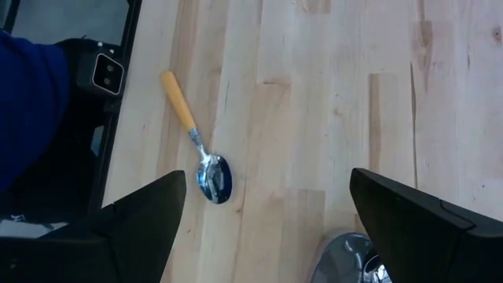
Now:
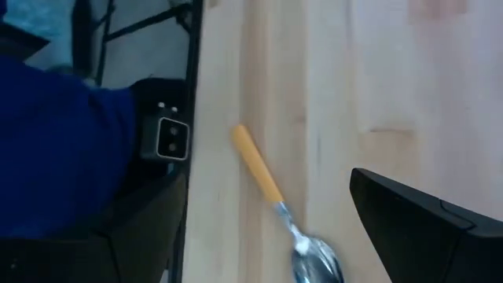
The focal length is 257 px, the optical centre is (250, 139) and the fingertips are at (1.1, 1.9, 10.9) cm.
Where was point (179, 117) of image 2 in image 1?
[116, 59]
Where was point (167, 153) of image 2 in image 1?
[102, 84]
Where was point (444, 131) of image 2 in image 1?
[307, 87]
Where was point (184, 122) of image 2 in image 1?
[119, 63]
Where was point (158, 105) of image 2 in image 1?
[97, 45]
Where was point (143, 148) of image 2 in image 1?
[79, 78]
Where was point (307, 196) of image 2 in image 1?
[215, 125]
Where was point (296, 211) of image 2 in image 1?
[204, 136]
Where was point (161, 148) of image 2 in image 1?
[97, 79]
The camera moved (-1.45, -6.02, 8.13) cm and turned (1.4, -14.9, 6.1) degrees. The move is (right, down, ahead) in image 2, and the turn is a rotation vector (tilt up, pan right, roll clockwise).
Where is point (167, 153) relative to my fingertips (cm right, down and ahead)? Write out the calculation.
Match in image 1: (102, 84)
Lens distortion: small
Corrected for the turn = (102, 84) rotated by (-1.4, 14.9, -6.1) degrees = (177, 107)
Disparity in y = 107 - 153 = -46 px
Pixels from centre = 107 - 139 = -32 px
Depth = (focal length · move down - pixels from centre · move ahead) / disparity = (257 · (-6.02) - (-32) · 8.13) / (-46) = (-1547.14 - (-260.16)) / (-46) = -1286.98 / (-46) = 28.0 cm
Right of the camera = (x - centre x) · depth / focal length = (167 - 250) · 28.0 / 257 = -9.0 cm
Down from the camera = (y - centre y) · depth / focal length = (153 - 139) · 28.0 / 257 = 1.5 cm
From the fingertips = (right, down, depth) - fingertips = (-9.0, 1.5, 28.0) - (1.1, 1.9, 10.9) = (-10.1, -0.4, 17.1) cm
Between the fingers? no
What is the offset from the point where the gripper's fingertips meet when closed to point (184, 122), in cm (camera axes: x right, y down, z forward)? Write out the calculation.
Match in image 1: (119, 63)
Lens distortion: small
Corrected for the turn = (119, 63) rotated by (-1.4, 14.9, -6.1) degrees = (189, 86)
Disparity in y = 86 - 122 = -36 px
Pixels from centre = 86 - 139 = -53 px
Depth = (focal length · move down - pixels from centre · move ahead) / disparity = (257 · (-6.02) - (-53) · 8.13) / (-36) = (-1547.14 - (-430.89)) / (-36) = -1116.25 / (-36) = 31.0 cm
Right of the camera = (x - centre x) · depth / focal length = (184 - 250) · 31.0 / 257 = -8.0 cm
Down from the camera = (y - centre y) · depth / focal length = (122 - 139) · 31.0 / 257 = -2.1 cm
From the fingertips = (right, down, depth) - fingertips = (-8.0, -2.1, 31.0) - (1.1, 1.9, 10.9) = (-9.1, -4.0, 20.1) cm
Between the fingers? no
